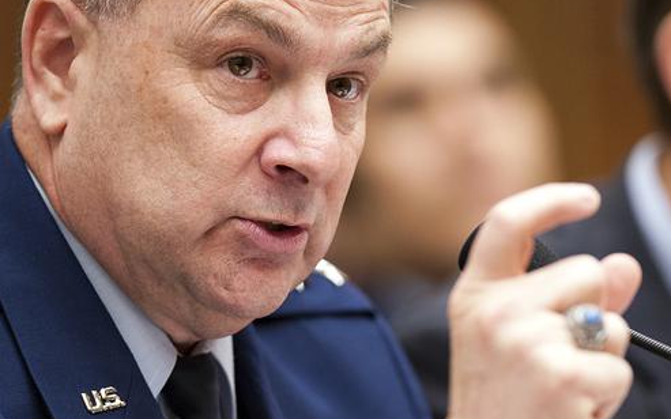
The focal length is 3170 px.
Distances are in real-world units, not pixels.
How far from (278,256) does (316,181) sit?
0.07m

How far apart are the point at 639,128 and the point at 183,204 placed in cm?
576

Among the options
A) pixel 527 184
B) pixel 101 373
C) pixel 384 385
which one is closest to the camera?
pixel 101 373

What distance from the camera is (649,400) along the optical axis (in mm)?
4480

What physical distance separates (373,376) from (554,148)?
490cm

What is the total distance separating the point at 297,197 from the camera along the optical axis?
8.51 feet

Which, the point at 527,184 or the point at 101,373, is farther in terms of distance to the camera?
the point at 527,184

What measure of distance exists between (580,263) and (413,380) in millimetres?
971

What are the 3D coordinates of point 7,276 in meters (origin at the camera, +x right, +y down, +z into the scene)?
(-0.28, 0.06, 2.71)

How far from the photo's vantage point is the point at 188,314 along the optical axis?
107 inches

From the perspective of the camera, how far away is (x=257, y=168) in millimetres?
2572

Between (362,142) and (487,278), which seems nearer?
(487,278)

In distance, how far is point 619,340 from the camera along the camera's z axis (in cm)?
234

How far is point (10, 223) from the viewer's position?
2759 millimetres

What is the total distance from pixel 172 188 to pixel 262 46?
0.45 ft

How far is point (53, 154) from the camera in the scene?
276 centimetres

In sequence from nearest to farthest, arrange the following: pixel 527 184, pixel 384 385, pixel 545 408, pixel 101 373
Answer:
pixel 545 408 < pixel 101 373 < pixel 384 385 < pixel 527 184

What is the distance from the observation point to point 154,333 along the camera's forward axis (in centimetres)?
278

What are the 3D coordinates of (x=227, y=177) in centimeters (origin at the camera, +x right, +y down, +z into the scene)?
(-9, -3, 256)

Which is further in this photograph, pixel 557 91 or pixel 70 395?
pixel 557 91

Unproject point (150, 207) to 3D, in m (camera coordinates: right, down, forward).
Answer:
(-0.15, 0.00, 2.59)

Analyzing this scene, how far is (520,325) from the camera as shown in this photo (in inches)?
89.6

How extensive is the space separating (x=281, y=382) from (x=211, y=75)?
22.9 inches
